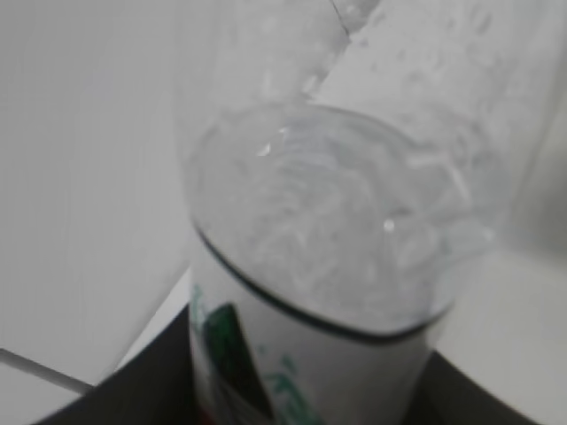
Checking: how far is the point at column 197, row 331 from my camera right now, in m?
approx. 0.093 metres
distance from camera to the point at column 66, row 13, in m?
approx. 0.264 metres
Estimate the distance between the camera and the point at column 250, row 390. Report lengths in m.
approx. 0.074 metres
